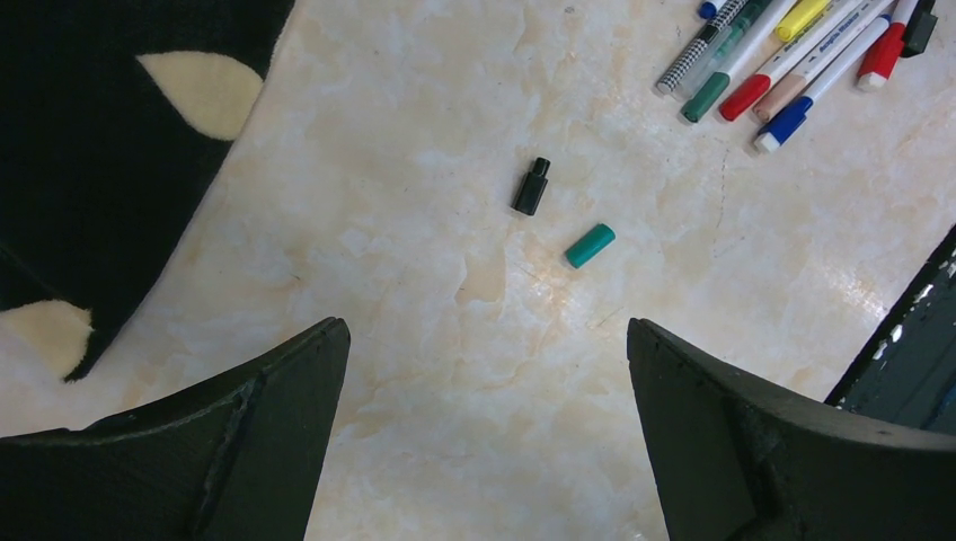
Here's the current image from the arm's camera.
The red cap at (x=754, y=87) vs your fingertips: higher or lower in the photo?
higher
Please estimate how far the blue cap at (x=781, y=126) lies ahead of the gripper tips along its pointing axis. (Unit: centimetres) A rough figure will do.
17
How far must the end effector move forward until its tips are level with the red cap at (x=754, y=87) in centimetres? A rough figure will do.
19
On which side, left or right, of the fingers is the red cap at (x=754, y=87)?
right
